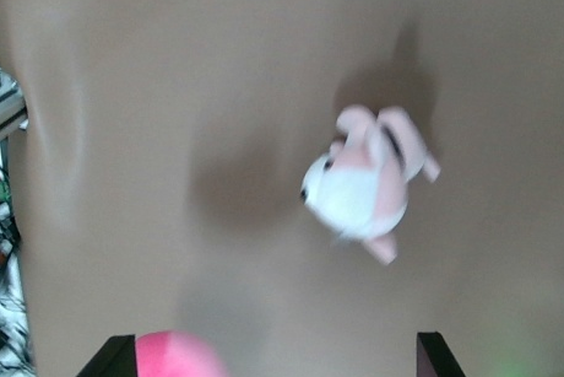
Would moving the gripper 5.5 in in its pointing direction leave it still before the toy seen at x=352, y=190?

yes

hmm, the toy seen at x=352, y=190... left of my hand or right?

right

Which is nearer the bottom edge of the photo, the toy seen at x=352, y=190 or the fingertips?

the fingertips

